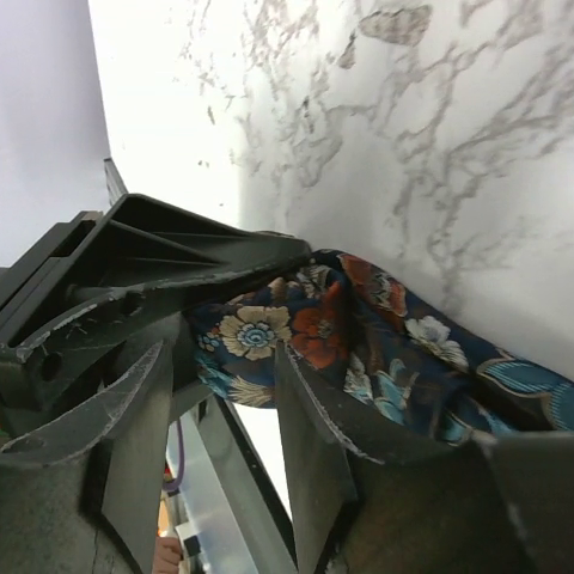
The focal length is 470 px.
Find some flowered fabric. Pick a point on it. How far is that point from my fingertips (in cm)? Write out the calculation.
Where the fingertips would meet: pixel (223, 353), depth ≈ 14.9 cm
Flowered fabric: pixel (377, 343), depth ≈ 15.0 cm
Forward = object depth − fingertip depth = 15.0 − 14.9 = 0.1 cm
Right of the fingertips ≈ 4.9 cm
Down from the fingertips ≈ -0.3 cm
Straight-line distance = √(forward² + right² + down²) = √(0.1² + 4.9² + (-0.3)²) = 4.9 cm
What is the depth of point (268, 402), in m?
0.175
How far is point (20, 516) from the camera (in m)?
0.047
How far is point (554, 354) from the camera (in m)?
0.105
